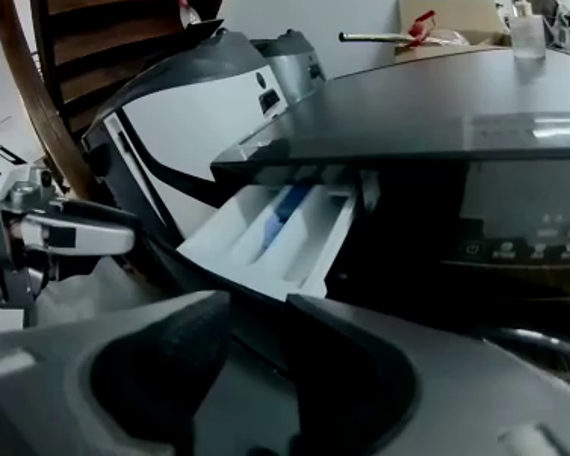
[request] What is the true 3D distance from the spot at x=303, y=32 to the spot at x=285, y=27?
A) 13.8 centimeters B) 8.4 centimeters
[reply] A) 13.8 centimeters
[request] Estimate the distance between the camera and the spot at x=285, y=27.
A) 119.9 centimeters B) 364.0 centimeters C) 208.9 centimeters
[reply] A) 119.9 centimeters
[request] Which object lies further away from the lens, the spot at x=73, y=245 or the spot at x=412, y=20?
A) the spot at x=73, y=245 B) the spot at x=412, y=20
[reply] B) the spot at x=412, y=20
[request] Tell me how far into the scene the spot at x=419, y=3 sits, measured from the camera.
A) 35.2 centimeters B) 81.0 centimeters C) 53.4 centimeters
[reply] B) 81.0 centimeters
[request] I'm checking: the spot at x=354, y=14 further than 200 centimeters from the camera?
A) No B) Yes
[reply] A) No
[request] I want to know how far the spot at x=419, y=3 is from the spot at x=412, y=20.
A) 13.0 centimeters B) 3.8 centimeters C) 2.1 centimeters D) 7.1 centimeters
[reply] A) 13.0 centimeters
